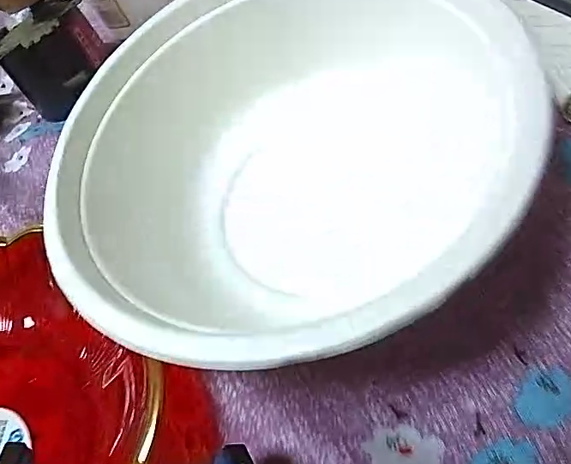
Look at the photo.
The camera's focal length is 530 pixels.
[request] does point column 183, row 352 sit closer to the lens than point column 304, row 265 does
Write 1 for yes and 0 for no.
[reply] 1
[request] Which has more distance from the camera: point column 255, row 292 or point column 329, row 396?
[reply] Point column 255, row 292
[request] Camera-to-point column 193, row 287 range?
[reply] 0.159 meters
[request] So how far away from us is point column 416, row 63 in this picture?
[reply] 0.166 meters
